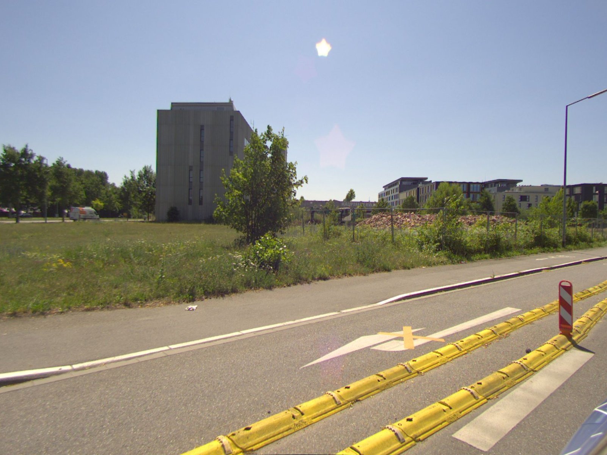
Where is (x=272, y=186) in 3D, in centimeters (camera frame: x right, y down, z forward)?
(-135, -173, 1652)

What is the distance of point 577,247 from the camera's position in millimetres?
23092

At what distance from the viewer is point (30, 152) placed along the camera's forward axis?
51.3 m

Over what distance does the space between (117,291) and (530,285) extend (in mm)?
9380

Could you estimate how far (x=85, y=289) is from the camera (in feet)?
22.0

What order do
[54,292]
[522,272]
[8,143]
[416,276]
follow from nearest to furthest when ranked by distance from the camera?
[54,292]
[416,276]
[522,272]
[8,143]

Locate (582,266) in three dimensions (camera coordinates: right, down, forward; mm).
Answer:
(10421, 1414, 14086)

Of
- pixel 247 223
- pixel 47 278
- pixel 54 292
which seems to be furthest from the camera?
pixel 247 223

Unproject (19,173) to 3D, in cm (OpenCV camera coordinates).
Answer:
(-3933, -719, 5222)

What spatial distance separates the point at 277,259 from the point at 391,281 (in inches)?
110

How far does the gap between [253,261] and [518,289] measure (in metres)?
6.25

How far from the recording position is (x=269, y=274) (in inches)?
329

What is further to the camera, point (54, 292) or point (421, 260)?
point (421, 260)

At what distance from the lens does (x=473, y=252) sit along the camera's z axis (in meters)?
15.5

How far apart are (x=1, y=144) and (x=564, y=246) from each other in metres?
63.9

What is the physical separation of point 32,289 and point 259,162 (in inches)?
427

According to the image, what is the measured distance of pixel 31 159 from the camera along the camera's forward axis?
51922 mm

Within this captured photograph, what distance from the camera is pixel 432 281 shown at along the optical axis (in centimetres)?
921

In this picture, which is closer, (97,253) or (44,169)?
(97,253)

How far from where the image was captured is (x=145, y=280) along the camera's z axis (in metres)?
7.77

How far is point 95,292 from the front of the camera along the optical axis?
640cm

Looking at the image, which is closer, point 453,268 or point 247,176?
point 453,268

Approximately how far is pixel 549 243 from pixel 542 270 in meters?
10.0
